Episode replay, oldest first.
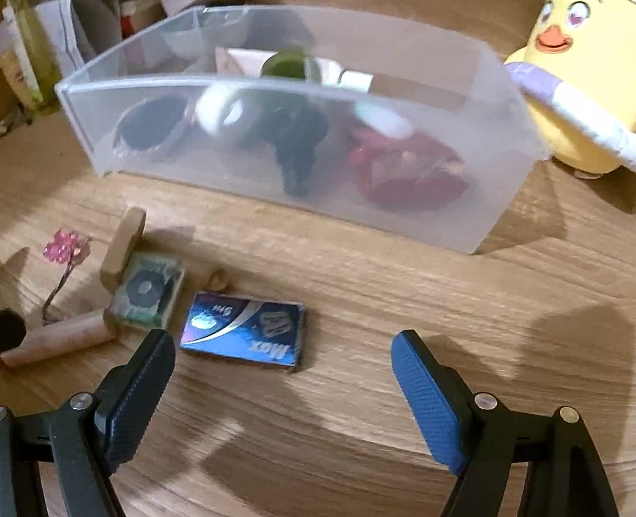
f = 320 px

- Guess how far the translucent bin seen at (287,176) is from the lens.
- 15.4 cm
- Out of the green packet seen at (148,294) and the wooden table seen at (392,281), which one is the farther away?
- The wooden table
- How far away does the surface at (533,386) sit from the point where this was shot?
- 12.0 cm
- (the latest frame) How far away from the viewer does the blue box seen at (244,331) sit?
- 12.5 cm
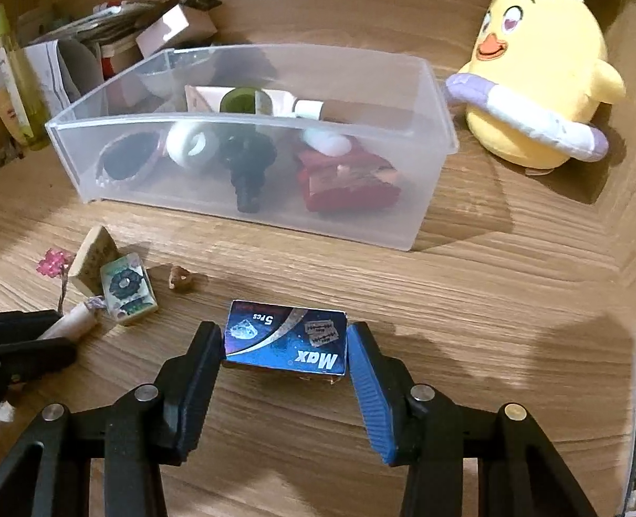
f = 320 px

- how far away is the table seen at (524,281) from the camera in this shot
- 17.3 cm
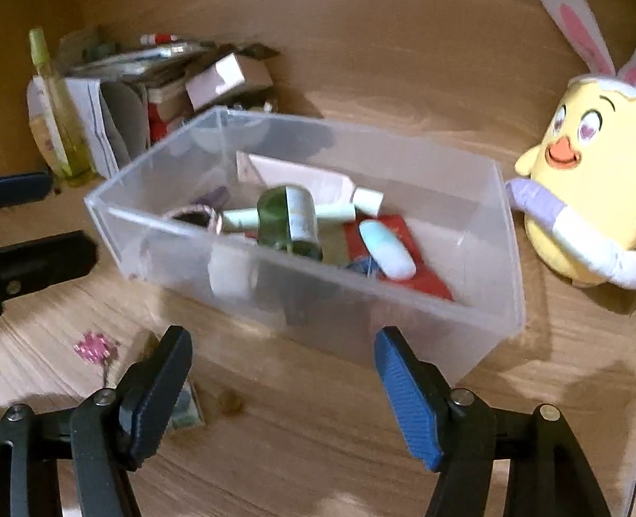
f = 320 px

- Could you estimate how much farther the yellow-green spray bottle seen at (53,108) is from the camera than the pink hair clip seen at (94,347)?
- 7.4 cm
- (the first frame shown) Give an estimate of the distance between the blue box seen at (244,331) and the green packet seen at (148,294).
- 4.6 cm
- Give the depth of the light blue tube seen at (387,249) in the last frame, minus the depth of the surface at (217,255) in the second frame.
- 3.0 cm
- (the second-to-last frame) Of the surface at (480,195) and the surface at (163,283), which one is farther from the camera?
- The surface at (480,195)
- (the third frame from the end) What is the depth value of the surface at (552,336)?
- 13.4 cm
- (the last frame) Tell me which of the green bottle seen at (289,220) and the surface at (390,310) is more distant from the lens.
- The green bottle seen at (289,220)
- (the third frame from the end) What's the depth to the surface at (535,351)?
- 13.0 cm
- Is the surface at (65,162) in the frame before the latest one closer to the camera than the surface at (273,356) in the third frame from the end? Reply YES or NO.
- NO
